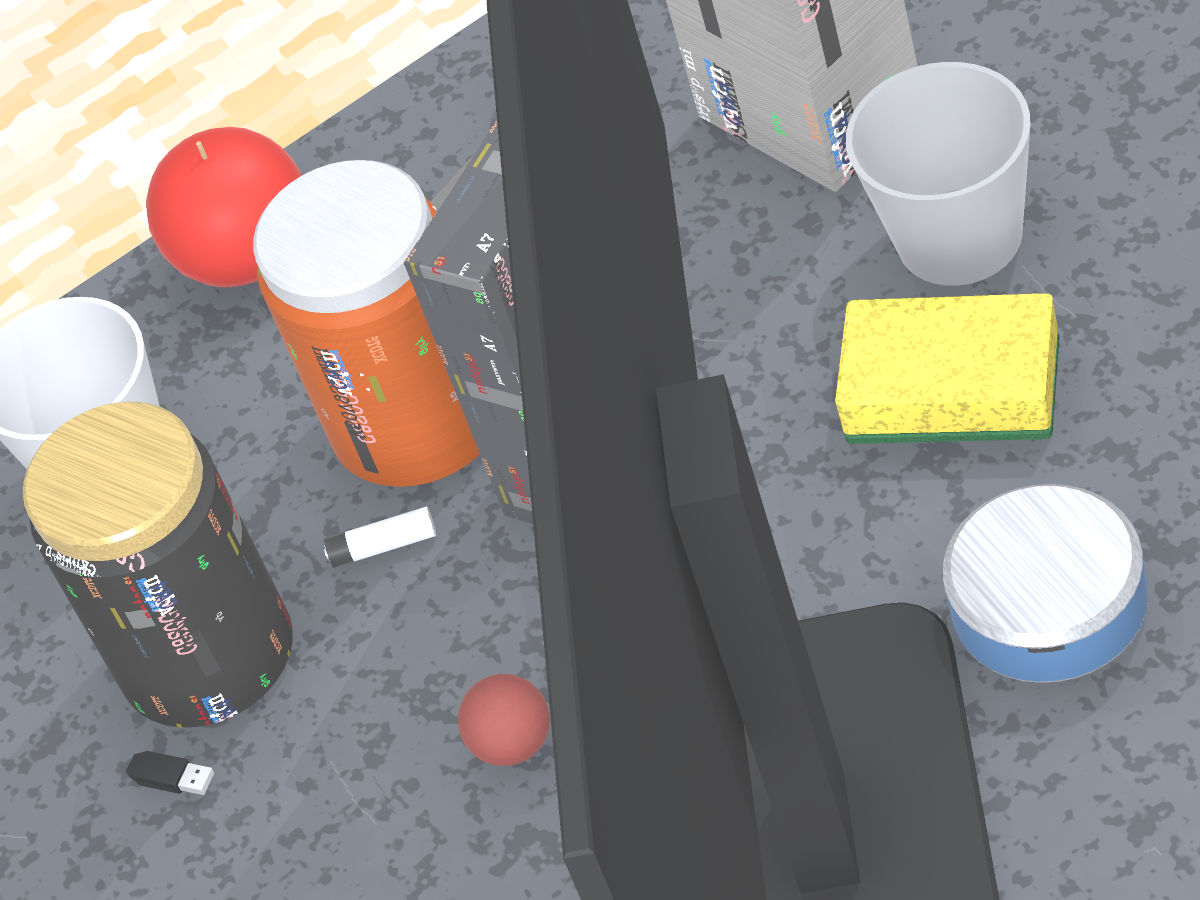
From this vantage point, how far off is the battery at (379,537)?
Approximately 159 cm
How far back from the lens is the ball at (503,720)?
Approximately 148 cm
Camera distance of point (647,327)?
Approximately 128 cm
